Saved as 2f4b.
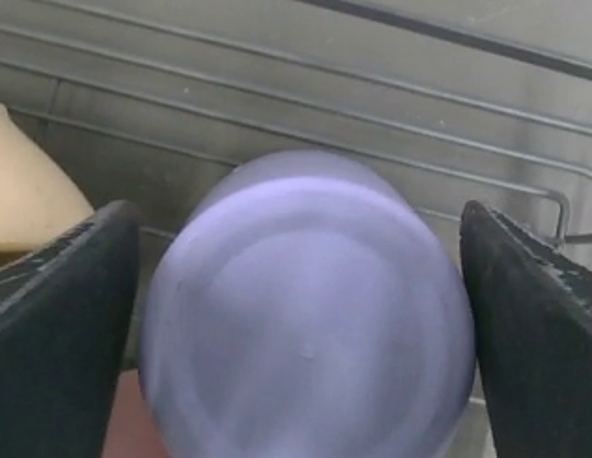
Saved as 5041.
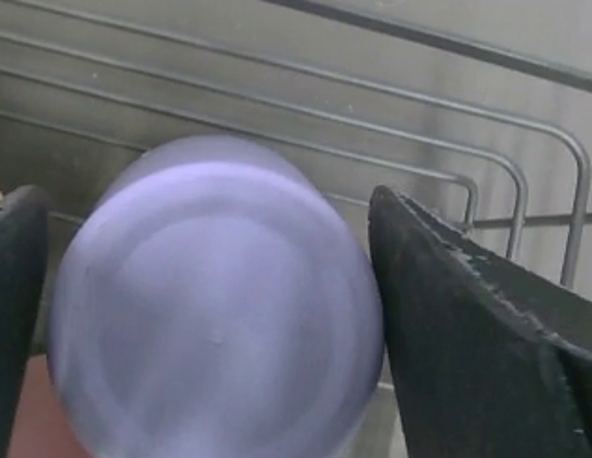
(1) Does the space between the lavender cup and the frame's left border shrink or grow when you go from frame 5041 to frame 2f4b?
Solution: grow
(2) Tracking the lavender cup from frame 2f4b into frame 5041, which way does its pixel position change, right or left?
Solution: left
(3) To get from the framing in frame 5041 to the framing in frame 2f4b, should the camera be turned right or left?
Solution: left
